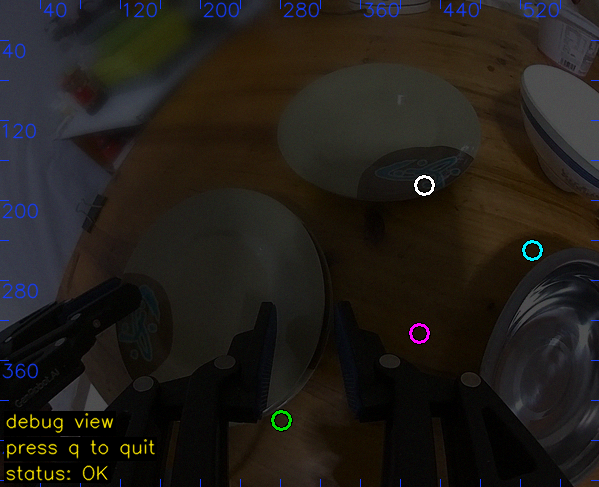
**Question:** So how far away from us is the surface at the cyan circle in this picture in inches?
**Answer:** 4.8 in

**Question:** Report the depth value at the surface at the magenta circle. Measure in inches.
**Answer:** 5.1 in

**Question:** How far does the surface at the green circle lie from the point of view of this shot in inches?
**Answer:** 5.1 in

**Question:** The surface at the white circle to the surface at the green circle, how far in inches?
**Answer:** 6.1 in

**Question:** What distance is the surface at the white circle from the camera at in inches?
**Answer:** 5.5 in

